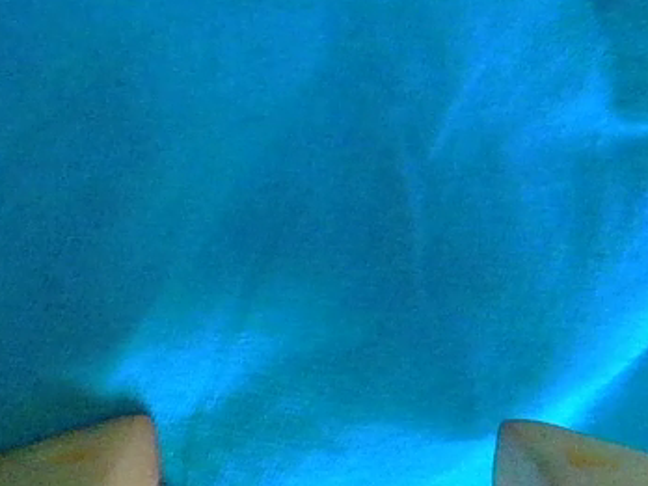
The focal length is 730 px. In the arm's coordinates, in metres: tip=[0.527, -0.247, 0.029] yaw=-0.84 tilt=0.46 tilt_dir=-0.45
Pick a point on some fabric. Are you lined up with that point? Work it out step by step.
Fabric: at (337, 116)
Where the gripper would land: (310, 436)
Gap right in the image ≈ 0.008 m
Gap up in the image ≈ 0.041 m
Image right, in the arm's axes = (cos(yaw), sin(yaw)) = (cos(-0.84), sin(-0.84)) = (0.667, -0.745)
Image up, in the arm's axes = (-sin(yaw), cos(yaw)) = (0.745, 0.667)
Move = gap right · image right + gap up · image up = 0.008 · (0.667, -0.745) + 0.041 · (0.745, 0.667) = (0.036, 0.021) m
Goal = tip + move = (0.527, -0.247) + (0.036, 0.021) = (0.563, -0.226) m
Distance to move = √(0.036² + 0.021²) = 0.042 m
Lined up (within 0.02 m)? 0.042 ≥ 0.02, so no
